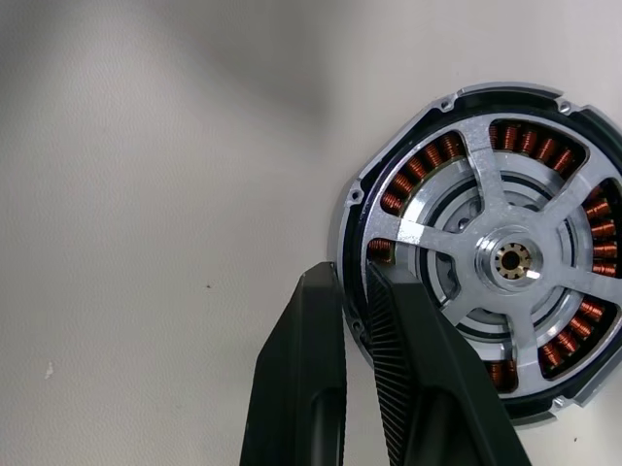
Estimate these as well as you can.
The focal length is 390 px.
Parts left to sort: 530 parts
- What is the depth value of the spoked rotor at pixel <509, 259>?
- It's 11.3 centimetres away.
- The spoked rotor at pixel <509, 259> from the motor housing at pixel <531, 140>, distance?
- Roughly 3.7 centimetres in a straight line.
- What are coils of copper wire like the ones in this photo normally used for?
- Creating a magnetic field
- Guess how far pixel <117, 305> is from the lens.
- Around 11.8 centimetres.
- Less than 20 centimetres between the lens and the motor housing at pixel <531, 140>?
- Yes.
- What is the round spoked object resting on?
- It is resting on a pale, plain surface.
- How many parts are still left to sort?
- There are 530 parts left to sort.
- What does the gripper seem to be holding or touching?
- Possibly the edge of the round metal part
